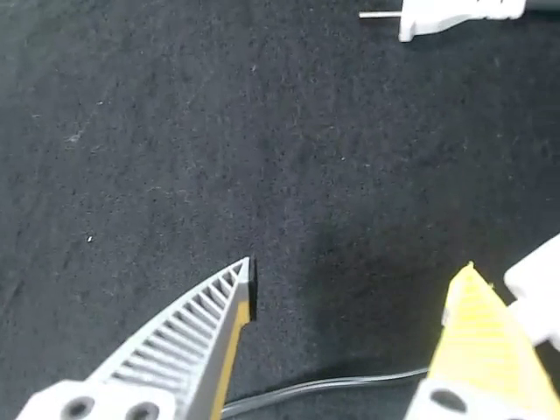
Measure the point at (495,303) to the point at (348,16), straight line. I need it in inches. Estimated: 4.6 inches.
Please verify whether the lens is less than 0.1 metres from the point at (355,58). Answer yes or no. no
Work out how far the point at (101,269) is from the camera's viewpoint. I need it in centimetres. It's roughly 17.8 centimetres from the lens.
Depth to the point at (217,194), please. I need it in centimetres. Close to 16.5 centimetres.
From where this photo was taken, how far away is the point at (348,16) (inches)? I'd estimate 6.2 inches.
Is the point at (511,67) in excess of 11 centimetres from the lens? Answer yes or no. yes
